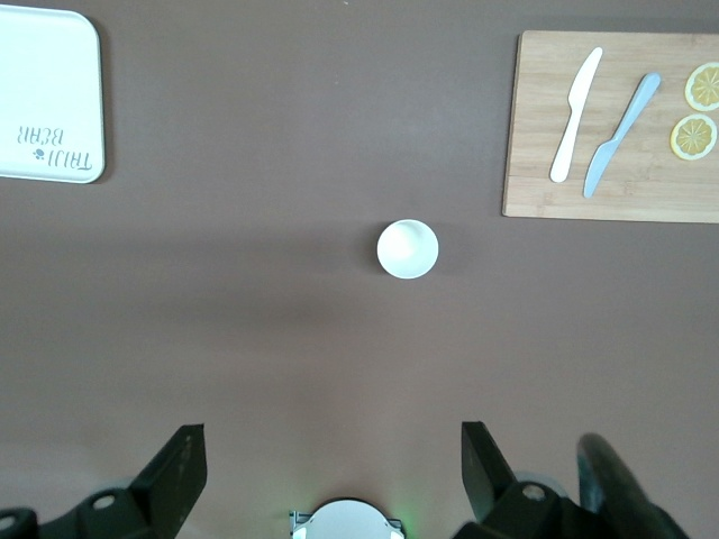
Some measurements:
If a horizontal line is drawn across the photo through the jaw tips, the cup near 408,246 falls above it.
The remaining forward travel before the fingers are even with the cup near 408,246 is 16.7 in.
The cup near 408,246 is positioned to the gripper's right.
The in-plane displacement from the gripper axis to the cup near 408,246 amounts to 3.0 in right and 1.7 in up.
